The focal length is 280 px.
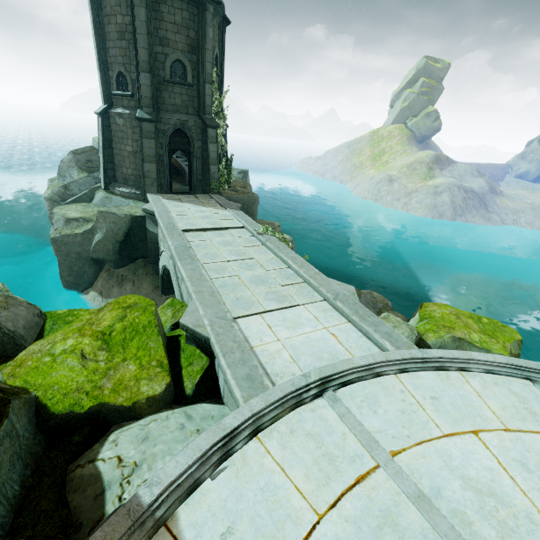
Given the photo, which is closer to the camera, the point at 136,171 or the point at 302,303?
the point at 302,303

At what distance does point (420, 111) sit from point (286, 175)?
105 ft

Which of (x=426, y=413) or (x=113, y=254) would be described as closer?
(x=426, y=413)

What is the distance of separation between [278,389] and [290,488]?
1396 millimetres

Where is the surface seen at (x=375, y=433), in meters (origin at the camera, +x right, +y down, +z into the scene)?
(1.67, 2.59, 4.54)

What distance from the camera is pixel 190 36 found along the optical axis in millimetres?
13951

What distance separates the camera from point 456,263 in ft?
115

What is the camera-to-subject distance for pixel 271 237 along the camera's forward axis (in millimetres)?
11513

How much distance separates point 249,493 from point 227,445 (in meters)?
0.64

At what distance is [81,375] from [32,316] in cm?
292

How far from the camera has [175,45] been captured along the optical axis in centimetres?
1375

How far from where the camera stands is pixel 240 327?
6.59 meters

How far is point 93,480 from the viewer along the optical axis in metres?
4.02

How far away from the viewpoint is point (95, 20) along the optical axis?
13601mm

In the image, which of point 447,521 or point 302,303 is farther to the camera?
point 302,303

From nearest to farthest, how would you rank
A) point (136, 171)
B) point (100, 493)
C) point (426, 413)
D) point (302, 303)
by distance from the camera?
point (100, 493)
point (426, 413)
point (302, 303)
point (136, 171)

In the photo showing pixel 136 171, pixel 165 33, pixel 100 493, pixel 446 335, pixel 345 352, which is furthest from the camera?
pixel 136 171

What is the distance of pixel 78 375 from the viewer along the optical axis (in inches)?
202

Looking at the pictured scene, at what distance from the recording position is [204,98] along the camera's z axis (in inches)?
604

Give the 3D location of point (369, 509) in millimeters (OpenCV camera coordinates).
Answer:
(1255, 3016, 3615)

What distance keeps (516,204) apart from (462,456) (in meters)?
53.5

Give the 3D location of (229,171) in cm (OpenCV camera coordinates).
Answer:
(-297, -717, 2022)

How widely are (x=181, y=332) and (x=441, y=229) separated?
41239 millimetres
